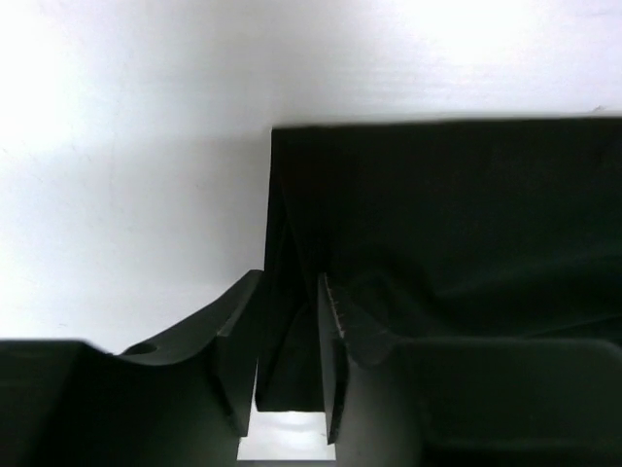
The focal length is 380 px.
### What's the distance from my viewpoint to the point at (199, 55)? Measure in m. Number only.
0.118

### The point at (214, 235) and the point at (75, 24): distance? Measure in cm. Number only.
8.6

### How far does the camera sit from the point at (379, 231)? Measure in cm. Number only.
15.7

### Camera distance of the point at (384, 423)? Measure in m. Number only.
0.041

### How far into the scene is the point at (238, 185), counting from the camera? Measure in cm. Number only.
14.7

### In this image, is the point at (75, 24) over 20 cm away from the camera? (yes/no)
No.

